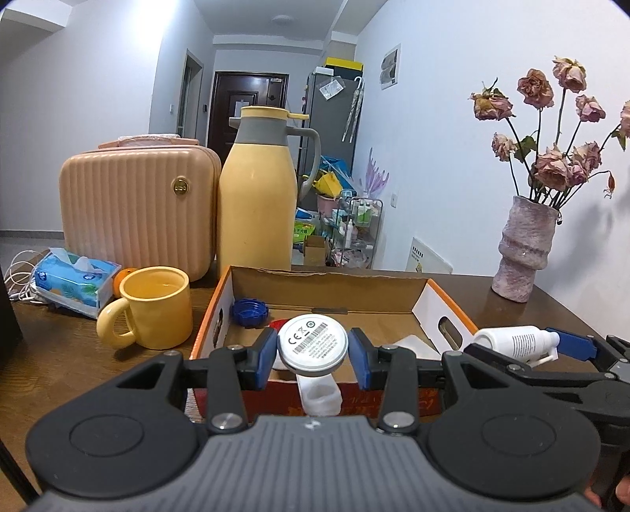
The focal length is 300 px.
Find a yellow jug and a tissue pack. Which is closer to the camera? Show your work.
Yellow jug: pixel (256, 205), depth ≈ 45.4 cm
Tissue pack: pixel (75, 276), depth ≈ 33.3 cm
Compare the depths: 33.3 < 45.4
Closer: tissue pack
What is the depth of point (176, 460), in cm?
4.3
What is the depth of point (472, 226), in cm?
109.7
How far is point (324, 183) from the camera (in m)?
2.638
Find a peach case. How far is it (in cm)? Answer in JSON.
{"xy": [138, 205], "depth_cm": 41.2}
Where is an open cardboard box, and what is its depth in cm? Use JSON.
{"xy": [327, 284], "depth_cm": 45.7}
